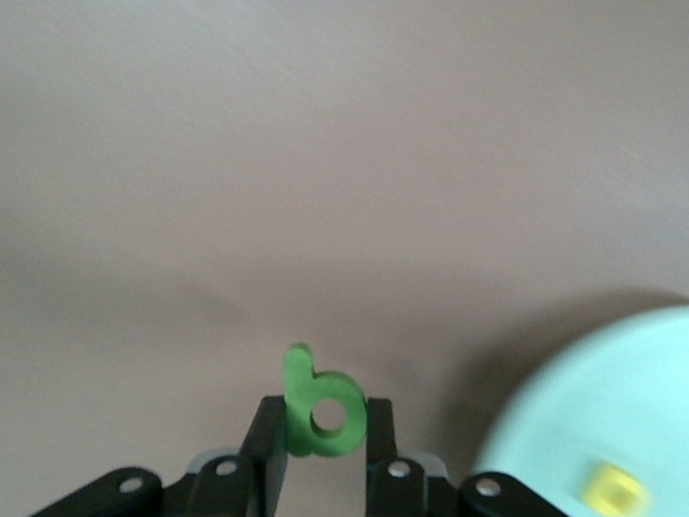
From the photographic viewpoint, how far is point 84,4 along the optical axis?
22.0cm

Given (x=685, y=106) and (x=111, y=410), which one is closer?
(x=685, y=106)

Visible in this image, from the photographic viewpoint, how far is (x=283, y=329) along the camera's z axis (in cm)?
24.7

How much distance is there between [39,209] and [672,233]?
289 mm

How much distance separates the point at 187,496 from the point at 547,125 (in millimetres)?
203

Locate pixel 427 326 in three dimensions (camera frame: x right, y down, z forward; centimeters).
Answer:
(3.9, 3.2, 24.7)

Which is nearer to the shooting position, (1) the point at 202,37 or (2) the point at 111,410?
(1) the point at 202,37

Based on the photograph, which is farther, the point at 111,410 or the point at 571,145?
the point at 111,410

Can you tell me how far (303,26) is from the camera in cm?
22.2

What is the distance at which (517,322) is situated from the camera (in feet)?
0.81

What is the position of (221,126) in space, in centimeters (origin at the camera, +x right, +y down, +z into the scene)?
(-5.4, -5.8, 23.0)

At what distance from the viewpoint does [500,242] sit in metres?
0.24

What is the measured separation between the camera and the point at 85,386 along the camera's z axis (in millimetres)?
251

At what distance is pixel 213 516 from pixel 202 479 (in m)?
0.02

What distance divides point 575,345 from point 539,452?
5.5 centimetres

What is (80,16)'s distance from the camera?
0.22 metres

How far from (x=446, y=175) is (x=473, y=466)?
0.14m

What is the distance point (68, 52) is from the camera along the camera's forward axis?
0.22m

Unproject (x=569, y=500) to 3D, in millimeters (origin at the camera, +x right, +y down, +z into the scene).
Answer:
(111, 119, 257)

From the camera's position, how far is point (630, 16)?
0.22 metres

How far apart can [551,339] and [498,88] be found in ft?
0.39
